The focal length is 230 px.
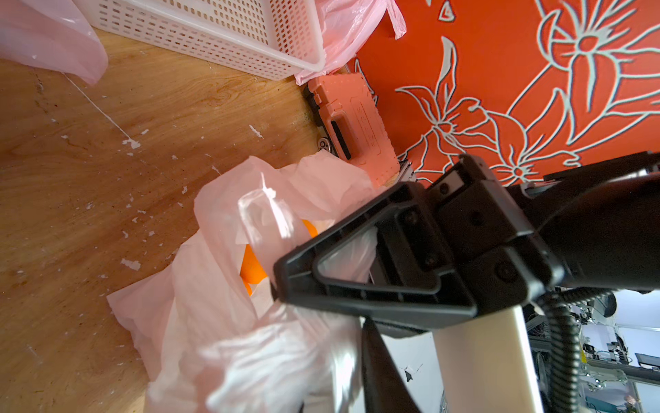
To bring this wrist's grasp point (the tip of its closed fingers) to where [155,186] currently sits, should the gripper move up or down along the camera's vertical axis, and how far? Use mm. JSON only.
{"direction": "up", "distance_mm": 66}

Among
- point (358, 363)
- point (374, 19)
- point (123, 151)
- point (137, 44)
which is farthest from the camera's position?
point (374, 19)

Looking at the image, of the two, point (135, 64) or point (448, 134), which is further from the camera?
point (448, 134)

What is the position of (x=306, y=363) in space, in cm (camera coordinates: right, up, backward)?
(-1.0, -5.5, -8.3)

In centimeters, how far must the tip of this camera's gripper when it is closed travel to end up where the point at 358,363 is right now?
1.4

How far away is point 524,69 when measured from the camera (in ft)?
1.758

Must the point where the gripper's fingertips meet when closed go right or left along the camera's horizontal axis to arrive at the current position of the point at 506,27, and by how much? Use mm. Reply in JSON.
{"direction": "right", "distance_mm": 386}

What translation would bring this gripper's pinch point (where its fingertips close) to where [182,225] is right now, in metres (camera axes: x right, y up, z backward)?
(-0.203, 0.018, -0.215)

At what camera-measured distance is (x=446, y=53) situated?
595 mm

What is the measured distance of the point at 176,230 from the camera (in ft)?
0.994

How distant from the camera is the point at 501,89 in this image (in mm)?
576

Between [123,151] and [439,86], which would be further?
[439,86]

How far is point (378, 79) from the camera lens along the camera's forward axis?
715mm

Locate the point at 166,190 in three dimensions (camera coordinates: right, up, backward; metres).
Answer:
(-0.222, 0.011, -0.305)

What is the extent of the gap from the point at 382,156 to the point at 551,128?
16.32 inches

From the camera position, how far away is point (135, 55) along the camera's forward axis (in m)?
0.313

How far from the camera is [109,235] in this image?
10.23 inches

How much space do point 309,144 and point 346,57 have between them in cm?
18.7

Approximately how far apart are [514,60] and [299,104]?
50.8cm

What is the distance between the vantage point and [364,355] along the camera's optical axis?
81 millimetres

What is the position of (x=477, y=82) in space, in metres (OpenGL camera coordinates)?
(0.369, 0.281, -0.594)

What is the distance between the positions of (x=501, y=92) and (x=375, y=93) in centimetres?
33.6

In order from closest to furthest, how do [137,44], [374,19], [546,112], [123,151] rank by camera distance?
1. [123,151]
2. [137,44]
3. [374,19]
4. [546,112]

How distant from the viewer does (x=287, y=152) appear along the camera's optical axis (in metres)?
0.454

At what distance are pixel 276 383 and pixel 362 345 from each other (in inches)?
1.44

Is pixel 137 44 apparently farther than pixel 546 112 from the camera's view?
No

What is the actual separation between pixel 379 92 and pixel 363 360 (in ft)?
2.502
